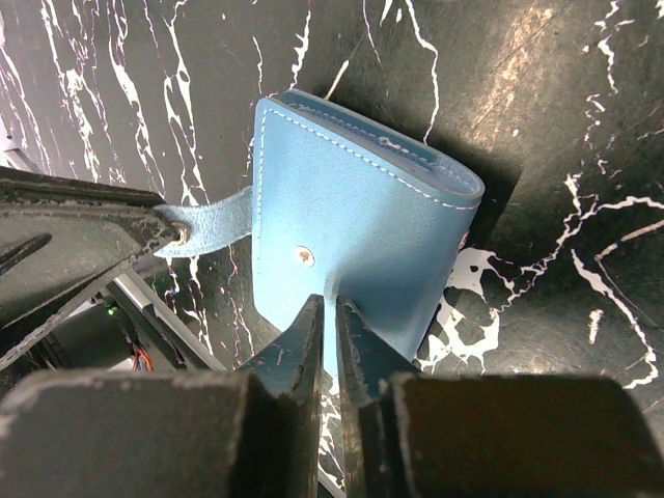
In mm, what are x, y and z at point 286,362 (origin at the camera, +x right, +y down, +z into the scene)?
(-10, 23, 86)

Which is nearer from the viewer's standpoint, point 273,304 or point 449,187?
point 449,187

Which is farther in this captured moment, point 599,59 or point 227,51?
point 227,51

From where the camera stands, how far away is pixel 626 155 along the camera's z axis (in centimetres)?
8.7

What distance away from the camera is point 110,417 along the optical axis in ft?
0.106

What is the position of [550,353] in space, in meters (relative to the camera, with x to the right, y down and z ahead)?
(0.062, 0.029, 0.118)

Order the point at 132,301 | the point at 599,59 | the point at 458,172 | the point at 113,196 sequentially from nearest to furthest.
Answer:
1. the point at 599,59
2. the point at 458,172
3. the point at 113,196
4. the point at 132,301

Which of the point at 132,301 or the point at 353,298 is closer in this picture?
the point at 353,298

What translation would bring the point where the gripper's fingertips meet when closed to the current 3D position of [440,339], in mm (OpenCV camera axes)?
(39, 11, -5)

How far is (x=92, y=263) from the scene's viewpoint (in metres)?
0.132

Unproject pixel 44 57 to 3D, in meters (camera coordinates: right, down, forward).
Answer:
(-0.214, -0.143, 0.294)

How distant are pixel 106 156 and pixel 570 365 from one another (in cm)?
30.9

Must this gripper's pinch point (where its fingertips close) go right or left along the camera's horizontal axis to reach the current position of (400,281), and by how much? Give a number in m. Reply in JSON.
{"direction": "right", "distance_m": 0.021}

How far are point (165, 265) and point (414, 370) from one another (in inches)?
10.10

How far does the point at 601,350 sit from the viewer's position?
0.352 ft

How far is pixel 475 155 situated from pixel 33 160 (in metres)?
0.499

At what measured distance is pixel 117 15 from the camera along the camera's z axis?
20.3 cm

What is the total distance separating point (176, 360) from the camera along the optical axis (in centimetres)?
34.4

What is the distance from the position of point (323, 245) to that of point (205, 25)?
0.338 ft

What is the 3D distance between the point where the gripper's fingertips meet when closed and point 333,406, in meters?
0.090

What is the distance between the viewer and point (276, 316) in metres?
0.180

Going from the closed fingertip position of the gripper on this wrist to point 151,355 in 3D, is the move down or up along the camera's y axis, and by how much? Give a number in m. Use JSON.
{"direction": "down", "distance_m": 0.076}

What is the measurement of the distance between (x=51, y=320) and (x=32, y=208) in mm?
40

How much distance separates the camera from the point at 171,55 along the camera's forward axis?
0.185 m

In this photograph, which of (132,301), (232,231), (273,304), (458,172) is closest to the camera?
(458,172)

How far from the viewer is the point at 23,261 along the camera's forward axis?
12.2 cm
